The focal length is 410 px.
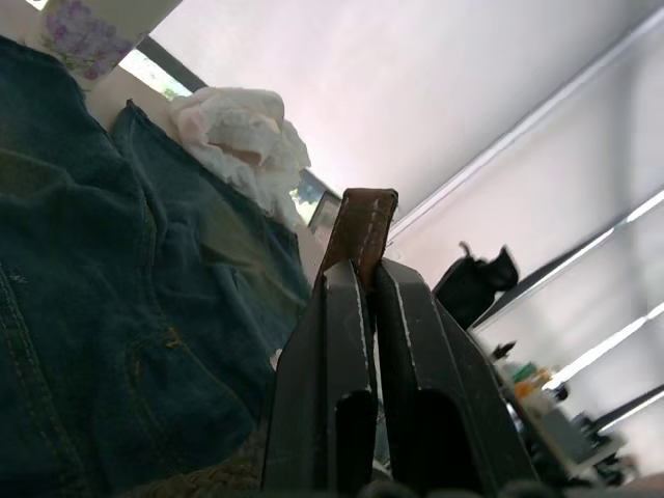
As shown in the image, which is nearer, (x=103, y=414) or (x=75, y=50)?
(x=103, y=414)

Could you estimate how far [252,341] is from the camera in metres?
0.312

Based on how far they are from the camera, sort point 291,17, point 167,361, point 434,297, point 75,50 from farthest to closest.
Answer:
point 291,17
point 75,50
point 167,361
point 434,297

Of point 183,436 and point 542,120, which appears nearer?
point 183,436

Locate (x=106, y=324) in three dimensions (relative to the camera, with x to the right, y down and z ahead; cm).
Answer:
(-11.9, 4.0, 21.3)

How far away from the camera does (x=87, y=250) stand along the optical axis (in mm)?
237

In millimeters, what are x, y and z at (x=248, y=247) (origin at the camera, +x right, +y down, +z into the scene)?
(-92, -2, 447)

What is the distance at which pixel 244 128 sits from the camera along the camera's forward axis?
547 mm

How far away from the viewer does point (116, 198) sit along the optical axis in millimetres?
281

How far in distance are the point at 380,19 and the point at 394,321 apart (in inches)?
39.60

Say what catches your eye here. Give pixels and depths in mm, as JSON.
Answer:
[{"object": "braided belt", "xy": [358, 223], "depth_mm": 105}]

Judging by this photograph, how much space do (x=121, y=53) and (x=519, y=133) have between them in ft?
4.802

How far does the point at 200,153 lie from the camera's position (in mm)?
500

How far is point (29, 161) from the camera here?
0.247 meters

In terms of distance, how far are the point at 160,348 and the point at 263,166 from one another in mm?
393

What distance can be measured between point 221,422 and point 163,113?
415mm

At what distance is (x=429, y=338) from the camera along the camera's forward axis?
0.222 feet

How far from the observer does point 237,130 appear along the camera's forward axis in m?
0.541
